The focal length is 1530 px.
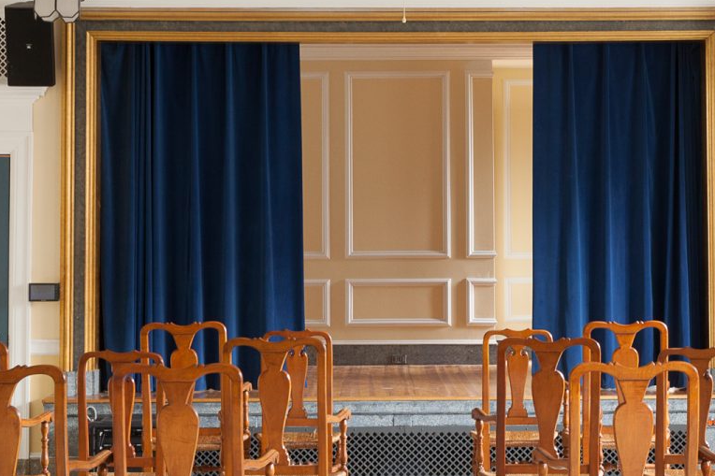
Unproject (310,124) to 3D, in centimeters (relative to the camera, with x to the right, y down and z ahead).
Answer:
(-36, -86, 1163)

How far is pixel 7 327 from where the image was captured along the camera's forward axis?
947 centimetres

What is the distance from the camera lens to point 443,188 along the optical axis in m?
11.6

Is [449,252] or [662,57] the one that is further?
[449,252]

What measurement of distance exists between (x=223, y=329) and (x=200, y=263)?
213 centimetres

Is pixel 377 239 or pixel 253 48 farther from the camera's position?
pixel 377 239

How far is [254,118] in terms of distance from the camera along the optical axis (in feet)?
31.7

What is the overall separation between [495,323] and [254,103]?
303cm

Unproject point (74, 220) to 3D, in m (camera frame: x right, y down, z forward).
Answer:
(-1.71, -0.11, 9.42)

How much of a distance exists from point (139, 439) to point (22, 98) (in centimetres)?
217

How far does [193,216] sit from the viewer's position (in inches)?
375

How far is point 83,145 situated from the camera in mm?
9422

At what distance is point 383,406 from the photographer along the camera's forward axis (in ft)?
30.3

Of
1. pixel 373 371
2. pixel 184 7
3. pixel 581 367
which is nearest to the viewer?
pixel 581 367

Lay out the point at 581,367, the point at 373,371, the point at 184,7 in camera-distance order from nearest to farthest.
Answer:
the point at 581,367 < the point at 184,7 < the point at 373,371

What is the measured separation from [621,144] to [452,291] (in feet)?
7.90

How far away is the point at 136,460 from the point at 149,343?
2.31 meters

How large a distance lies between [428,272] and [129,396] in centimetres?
630

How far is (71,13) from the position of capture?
324 inches

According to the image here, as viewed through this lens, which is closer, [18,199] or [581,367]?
[581,367]

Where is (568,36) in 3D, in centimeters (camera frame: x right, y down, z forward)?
(131, -125, 940)

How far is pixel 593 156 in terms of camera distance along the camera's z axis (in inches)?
381

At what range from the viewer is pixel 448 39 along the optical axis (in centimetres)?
950
